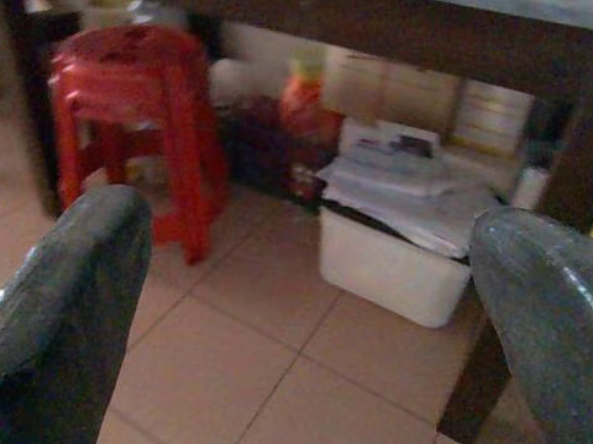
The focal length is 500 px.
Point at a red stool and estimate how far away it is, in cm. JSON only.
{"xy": [132, 108], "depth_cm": 93.0}
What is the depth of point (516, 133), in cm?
104.8
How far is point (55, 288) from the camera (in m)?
0.065
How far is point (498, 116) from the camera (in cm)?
104.8
